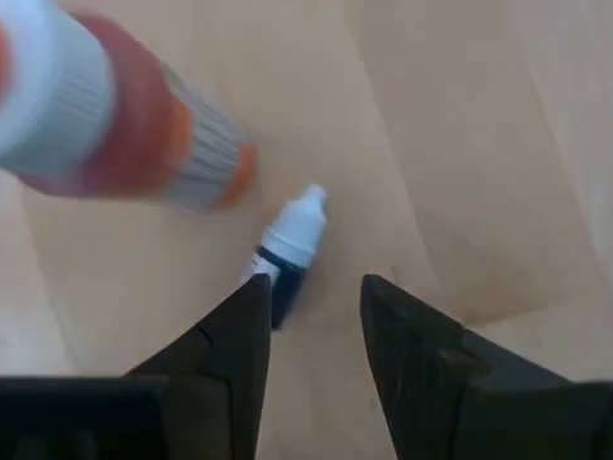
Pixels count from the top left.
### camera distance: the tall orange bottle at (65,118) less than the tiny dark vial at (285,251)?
Yes

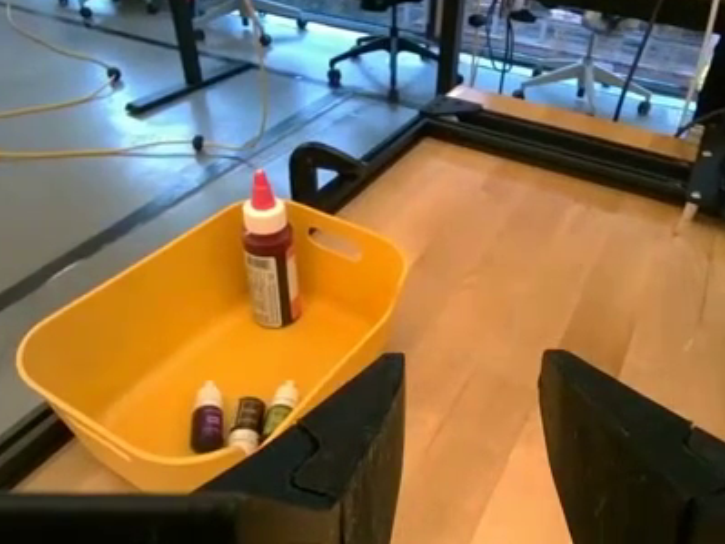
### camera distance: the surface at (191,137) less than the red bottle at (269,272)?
No

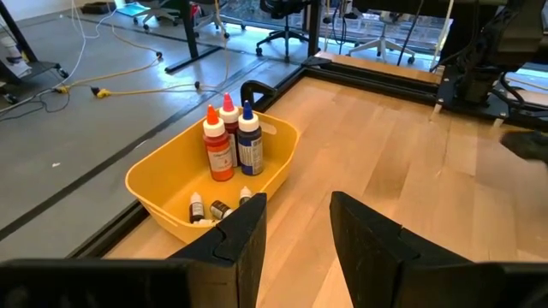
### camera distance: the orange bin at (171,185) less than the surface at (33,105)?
Yes

